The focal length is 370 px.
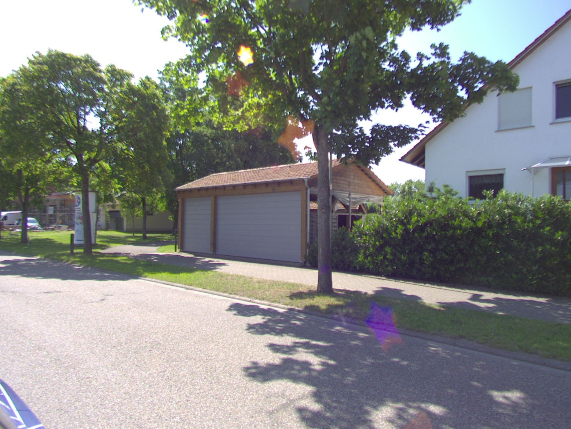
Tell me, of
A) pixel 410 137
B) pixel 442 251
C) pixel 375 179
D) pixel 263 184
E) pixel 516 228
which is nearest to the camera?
pixel 410 137

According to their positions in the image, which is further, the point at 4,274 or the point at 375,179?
the point at 375,179

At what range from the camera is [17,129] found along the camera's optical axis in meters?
14.1

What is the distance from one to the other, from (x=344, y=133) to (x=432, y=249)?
4225 millimetres

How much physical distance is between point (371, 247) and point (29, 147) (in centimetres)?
1382

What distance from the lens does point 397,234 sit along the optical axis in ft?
33.7

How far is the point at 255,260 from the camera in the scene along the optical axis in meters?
15.1

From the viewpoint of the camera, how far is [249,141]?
33908mm

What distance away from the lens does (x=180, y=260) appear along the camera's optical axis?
15783mm

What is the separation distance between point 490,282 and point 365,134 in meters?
4.75

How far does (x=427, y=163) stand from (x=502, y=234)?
809 cm

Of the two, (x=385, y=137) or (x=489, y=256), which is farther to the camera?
(x=489, y=256)

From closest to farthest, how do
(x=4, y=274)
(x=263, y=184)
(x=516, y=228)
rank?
1. (x=516, y=228)
2. (x=4, y=274)
3. (x=263, y=184)

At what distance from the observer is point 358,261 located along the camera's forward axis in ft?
36.5

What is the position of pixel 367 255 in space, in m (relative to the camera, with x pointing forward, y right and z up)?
(11.08, 2.49, -1.20)

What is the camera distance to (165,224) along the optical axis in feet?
160

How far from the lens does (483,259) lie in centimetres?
870

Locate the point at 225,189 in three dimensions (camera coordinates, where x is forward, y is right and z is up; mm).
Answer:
(16402, -2665, 1097)

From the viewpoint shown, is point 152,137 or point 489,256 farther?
point 152,137

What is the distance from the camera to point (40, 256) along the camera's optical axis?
17.2 meters

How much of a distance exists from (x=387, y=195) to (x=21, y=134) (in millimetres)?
15539

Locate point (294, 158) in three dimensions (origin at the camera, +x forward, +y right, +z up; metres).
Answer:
(45.72, 1.17, 6.79)

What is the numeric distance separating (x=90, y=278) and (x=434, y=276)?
9524 millimetres
